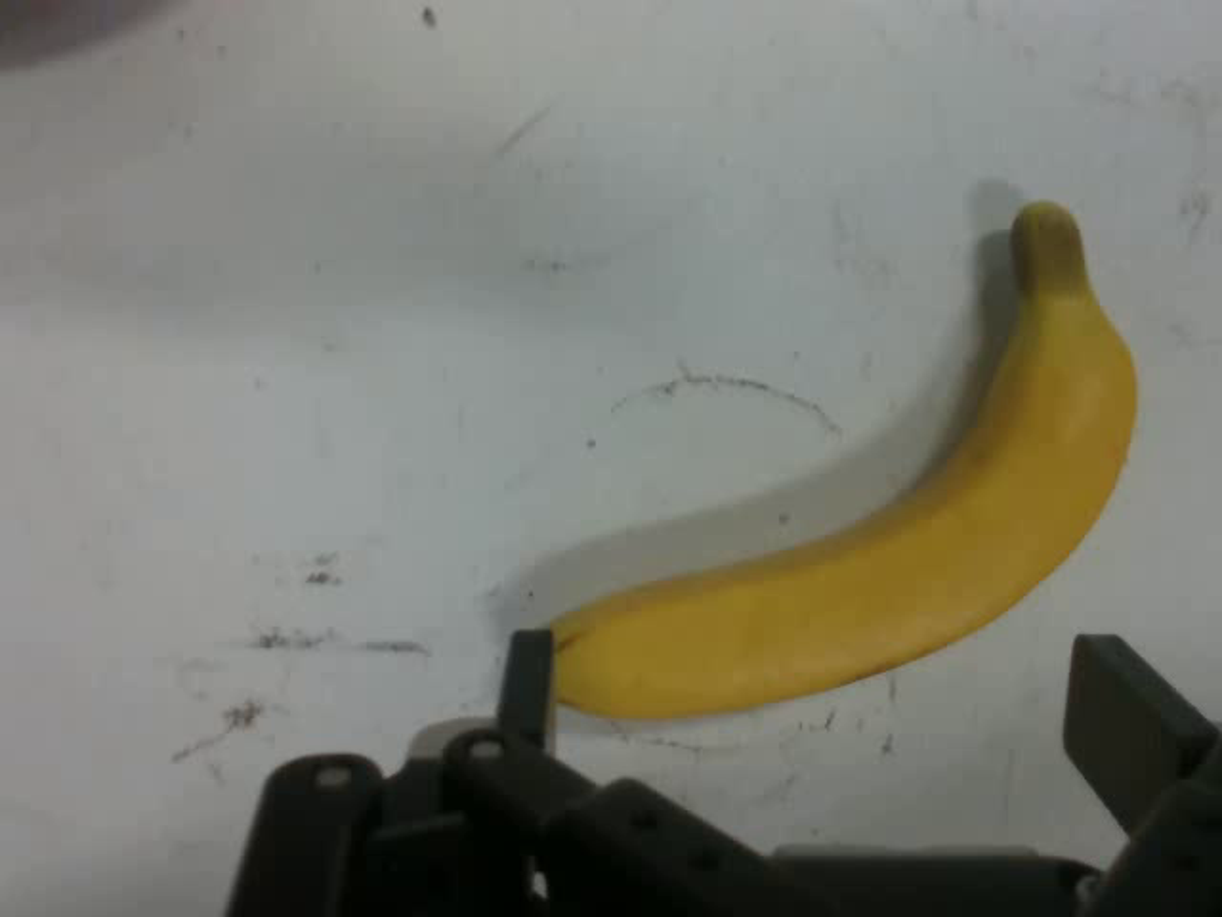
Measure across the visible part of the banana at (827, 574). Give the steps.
Real span ≈ 16.0 cm
Endpoints: (666, 717), (1112, 325)
Apparent span = sqrt((1112 - 666)^2 + (717 - 325)^2) = 594 px
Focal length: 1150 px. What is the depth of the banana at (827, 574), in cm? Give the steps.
Distance = focal length * real span / apparent span = 1150 * 16.0 / 594 = 31.0 cm
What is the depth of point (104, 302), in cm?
31.5
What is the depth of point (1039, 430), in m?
0.311
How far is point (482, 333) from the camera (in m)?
0.330
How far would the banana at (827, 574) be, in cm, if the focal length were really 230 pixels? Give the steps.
Distance = focal length * real span / apparent span = 230 * 16.0 / 594 = 6.2 cm
